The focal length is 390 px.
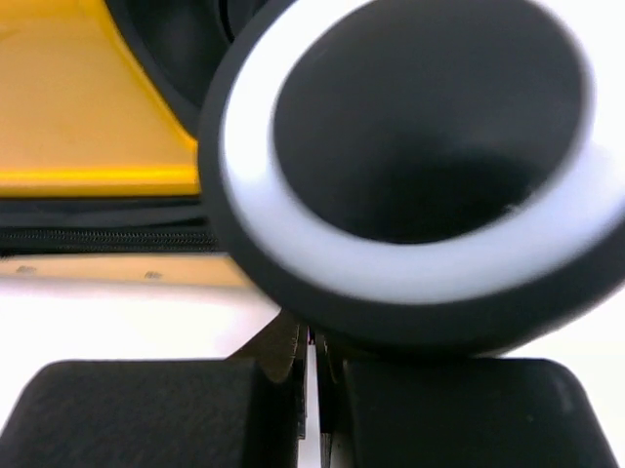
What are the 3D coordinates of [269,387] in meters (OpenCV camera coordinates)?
(-0.006, 0.017, 0.044)

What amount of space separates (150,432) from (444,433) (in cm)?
2.4

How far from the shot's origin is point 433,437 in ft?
0.10

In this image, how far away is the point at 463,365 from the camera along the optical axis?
0.03m

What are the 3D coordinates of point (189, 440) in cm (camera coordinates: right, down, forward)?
(-1.0, 1.6, 3.0)

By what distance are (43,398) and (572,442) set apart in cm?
4.4

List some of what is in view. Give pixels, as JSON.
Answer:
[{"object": "black wheel", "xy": [410, 166]}]

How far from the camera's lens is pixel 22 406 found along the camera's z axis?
32 mm

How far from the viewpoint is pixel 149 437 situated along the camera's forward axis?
3.0 cm

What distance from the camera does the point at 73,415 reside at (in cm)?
3.1

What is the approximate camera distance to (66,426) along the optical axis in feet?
0.10

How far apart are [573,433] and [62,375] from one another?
0.143 ft

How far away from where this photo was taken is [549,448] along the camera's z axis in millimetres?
30

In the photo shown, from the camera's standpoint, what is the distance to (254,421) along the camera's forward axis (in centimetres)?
3.8
